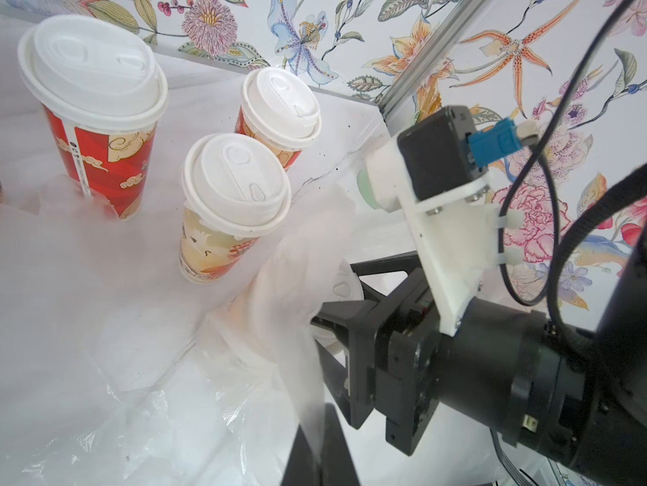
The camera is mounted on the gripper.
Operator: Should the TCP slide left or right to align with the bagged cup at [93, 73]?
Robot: Left, I think.
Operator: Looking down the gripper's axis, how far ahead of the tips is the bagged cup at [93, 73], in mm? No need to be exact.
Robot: Roughly 172 mm ahead of the tips.
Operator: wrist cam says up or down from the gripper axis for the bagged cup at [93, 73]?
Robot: Up.
